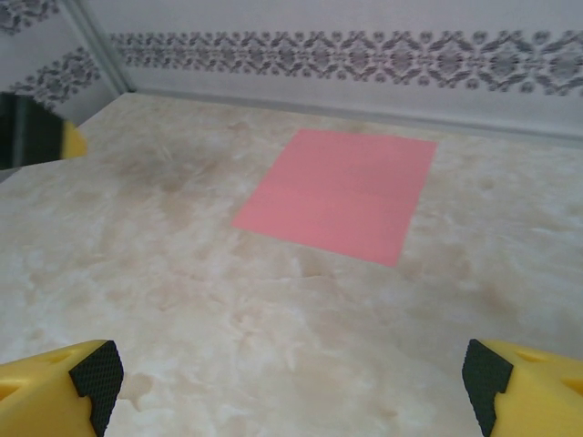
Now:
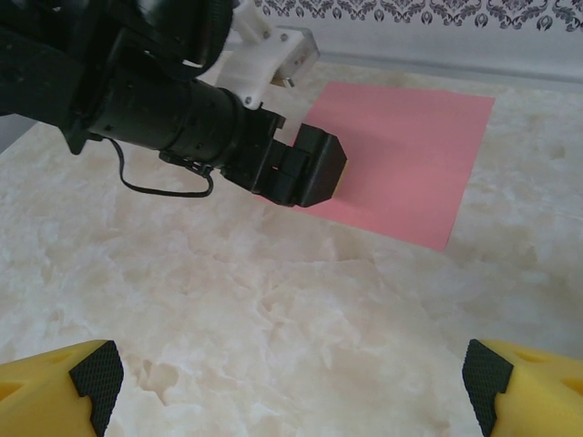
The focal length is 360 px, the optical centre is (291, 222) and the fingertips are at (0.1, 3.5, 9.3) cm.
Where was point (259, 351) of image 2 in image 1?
[229, 358]
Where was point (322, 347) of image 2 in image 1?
[286, 352]
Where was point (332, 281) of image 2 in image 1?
[297, 295]
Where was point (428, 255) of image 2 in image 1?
[381, 270]
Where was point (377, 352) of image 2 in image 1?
[335, 354]
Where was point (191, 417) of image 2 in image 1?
[163, 420]
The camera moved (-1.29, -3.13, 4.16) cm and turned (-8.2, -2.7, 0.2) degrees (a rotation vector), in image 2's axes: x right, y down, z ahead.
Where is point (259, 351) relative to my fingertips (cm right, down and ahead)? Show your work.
In image 1: (229, 358)
Lens distortion: small
With the camera's turn undone = (229, 358) rotated by (8.2, 2.7, -0.2) degrees = (249, 301)
Parallax in y = 301 − 351 = -50 px
Pixels from centre = 301 − 222 = 79 px
Depth = (focal length × move down − pixels from centre × move ahead) / parallax = (360 × (-3.13) − 79 × 4.16) / (-50) = (-1126.8 − 328.64) / (-50) = -1455.44 / (-50) = 29.1 cm
Right of the camera = (x − centre x) × depth / focal length = (259 − 291) × 29.1 / 360 = -2.6 cm
Down from the camera = (y − centre y) × depth / focal length = (351 − 222) × 29.1 / 360 = 10.4 cm
Offset = (right, down, depth) − fingertips = (-2.6, 10.4, 29.1) − (0.1, 3.5, 9.3) = (-2.7, 6.9, 19.8) cm
Between the fingers? no
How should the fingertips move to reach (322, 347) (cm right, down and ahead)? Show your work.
In image 1: (286, 352)
Lens distortion: small
With the camera's turn undone = (286, 352) rotated by (8.2, 2.7, -0.2) degrees = (303, 296)
Parallax in y = 296 − 347 = -51 px
Pixels from centre = 296 − 222 = 74 px
Depth = (focal length × move down − pixels from centre × move ahead) / parallax = (360 × (-3.13) − 74 × 4.16) / (-51) = (-1126.8 − 307.84) / (-51) = -1434.64 / (-51) = 28.1 cm
Right of the camera = (x − centre x) × depth / focal length = (322 − 291) × 28.1 / 360 = 2.4 cm
Down from the camera = (y − centre y) × depth / focal length = (347 − 222) × 28.1 / 360 = 9.8 cm
Offset = (right, down, depth) − fingertips = (2.4, 9.8, 28.1) − (0.1, 3.5, 9.3) = (2.3, 6.3, 18.8) cm
Between the fingers? no
